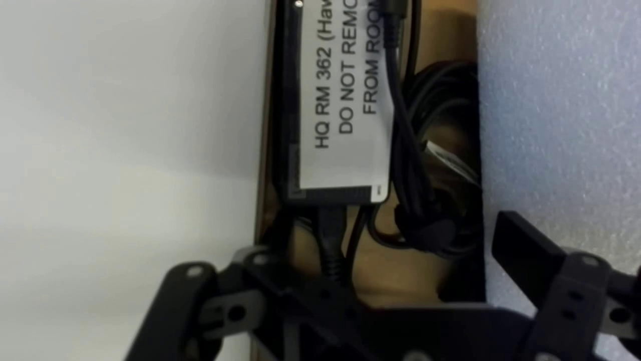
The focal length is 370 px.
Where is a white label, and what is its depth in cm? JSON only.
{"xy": [346, 98], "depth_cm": 15.9}
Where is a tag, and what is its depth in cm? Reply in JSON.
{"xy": [446, 157], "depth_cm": 18.0}
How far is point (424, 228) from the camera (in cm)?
16.1
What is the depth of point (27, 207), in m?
0.167
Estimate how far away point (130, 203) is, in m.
0.177
